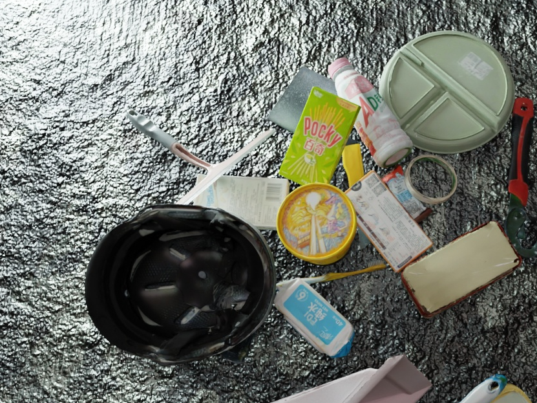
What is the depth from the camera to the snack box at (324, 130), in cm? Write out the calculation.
Opposite edges: (336, 95), (300, 184)
Physical size across the line of sight ~ 15.7 cm
Size in pixels = sqrt((336 - 300)**2 + (184 - 95)**2) = 96 px
Focal length ~ 590 px
Distance = focal length * physical size / size in pixels = 590 * 15.7 / 96 = 96.5 cm
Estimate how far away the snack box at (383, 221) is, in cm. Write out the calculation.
Opposite edges: (354, 183), (416, 258)
Physical size across the line of sight ~ 15.4 cm
Size in pixels = sqrt((416 - 354)**2 + (258 - 183)**2) = 97 px
Distance = focal length * physical size / size in pixels = 590 * 15.4 / 97 = 93.7 cm
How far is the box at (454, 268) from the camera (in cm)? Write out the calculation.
Opposite edges: (410, 296), (509, 241)
Physical size across the line of sight ~ 17.2 cm
Size in pixels = sqrt((509 - 410)**2 + (296 - 241)**2) = 113 px
Distance = focal length * physical size / size in pixels = 590 * 17.2 / 113 = 89.8 cm
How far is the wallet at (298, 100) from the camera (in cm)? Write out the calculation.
Opposite edges: (322, 75), (285, 128)
Physical size across the line of sight ~ 11.4 cm
Size in pixels = sqrt((322 - 285)**2 + (128 - 75)**2) = 65 px
Distance = focal length * physical size / size in pixels = 590 * 11.4 / 65 = 103.5 cm
